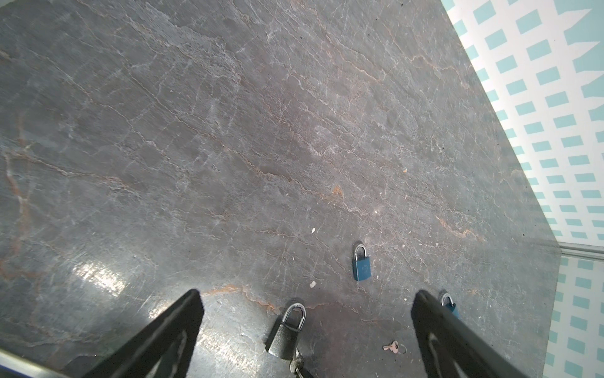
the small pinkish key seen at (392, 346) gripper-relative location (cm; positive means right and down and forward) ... (12.8, 25.0, 11.2)
